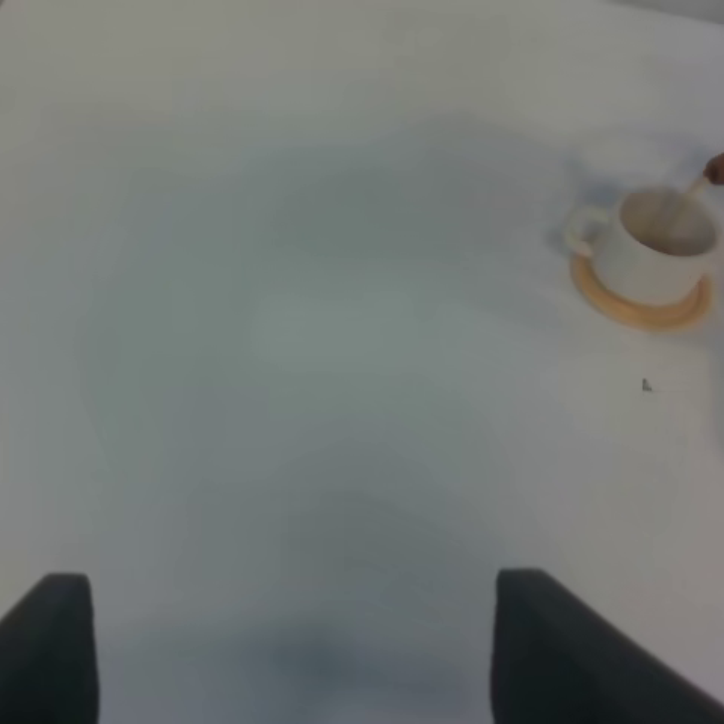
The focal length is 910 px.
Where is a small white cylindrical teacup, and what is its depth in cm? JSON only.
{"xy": [659, 243], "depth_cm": 48.5}
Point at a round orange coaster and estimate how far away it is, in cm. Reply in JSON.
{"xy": [650, 317], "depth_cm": 47.8}
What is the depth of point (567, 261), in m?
0.507
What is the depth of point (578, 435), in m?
0.435
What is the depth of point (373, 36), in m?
0.624
